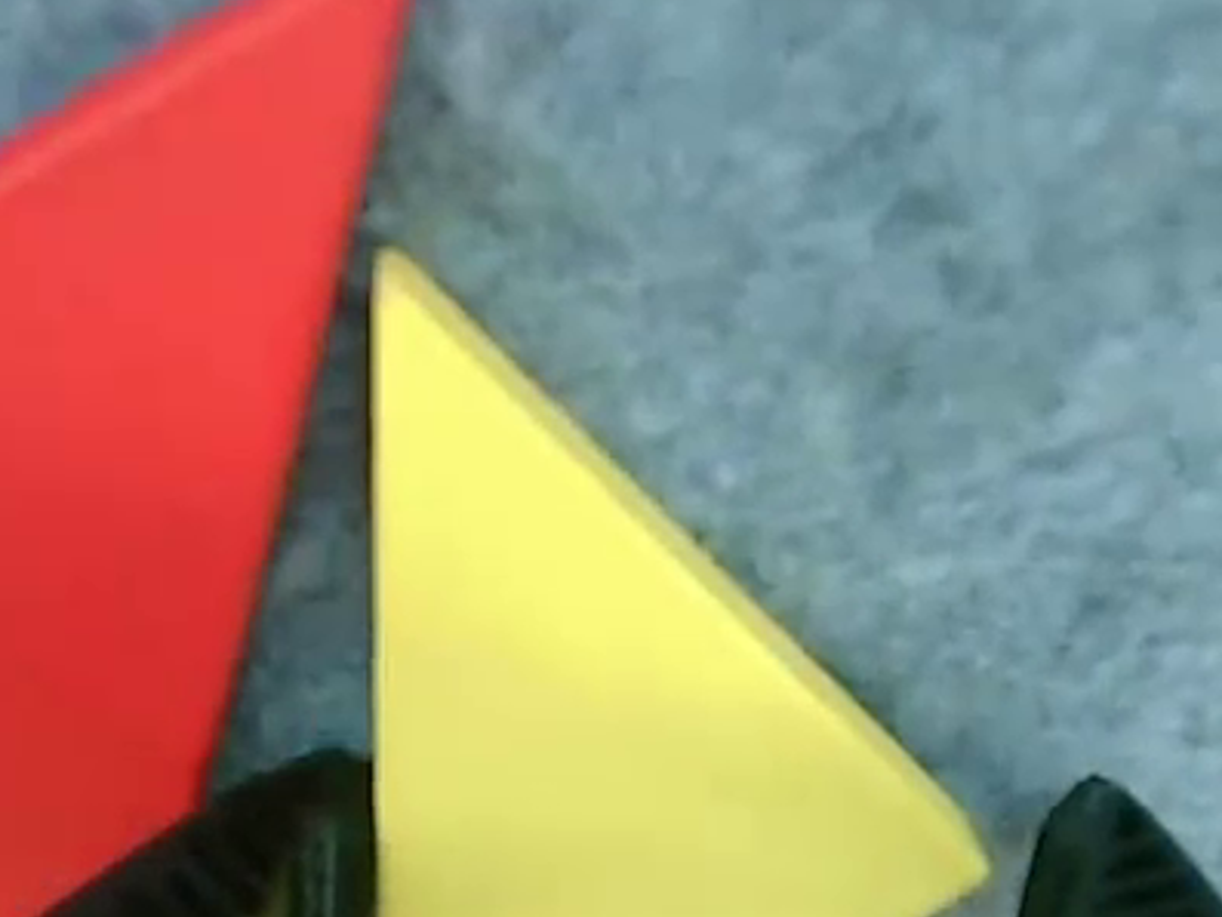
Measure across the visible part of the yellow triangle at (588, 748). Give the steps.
Real size ≈ 4.1 cm
Edge pixels: (378, 749), (898, 747)
Size in pixels = sqrt((898 - 378)^2 + (749 - 747)^2) = 520 px
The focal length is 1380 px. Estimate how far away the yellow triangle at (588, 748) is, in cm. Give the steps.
Distance from the camera = focal length * real size / size in pixels = 1380 * 4.1 / 520 = 10.9 cm
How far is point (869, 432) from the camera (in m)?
0.100
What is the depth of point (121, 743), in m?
0.106
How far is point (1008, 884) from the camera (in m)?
0.122
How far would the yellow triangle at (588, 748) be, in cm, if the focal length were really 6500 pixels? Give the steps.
Distance from the camera = focal length * real size / size in pixels = 6500 * 4.1 / 520 = 51.2 cm
